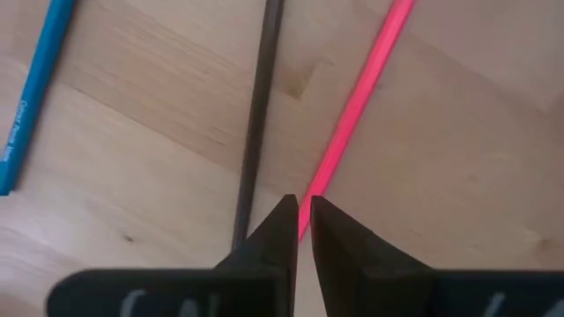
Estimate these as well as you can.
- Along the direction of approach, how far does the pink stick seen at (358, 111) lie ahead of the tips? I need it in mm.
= 32
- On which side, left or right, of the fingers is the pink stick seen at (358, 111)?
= right
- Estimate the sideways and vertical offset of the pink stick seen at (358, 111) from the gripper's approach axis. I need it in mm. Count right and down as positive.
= [24, -31]
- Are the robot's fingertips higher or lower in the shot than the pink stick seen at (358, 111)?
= lower
